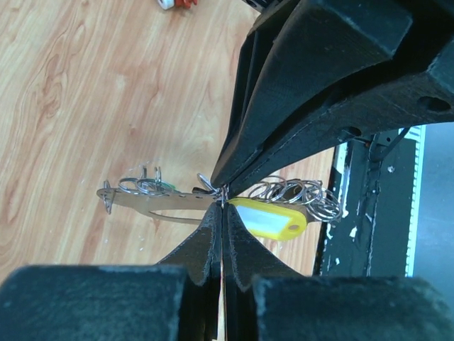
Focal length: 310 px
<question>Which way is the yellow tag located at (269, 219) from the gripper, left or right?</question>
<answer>Right</answer>
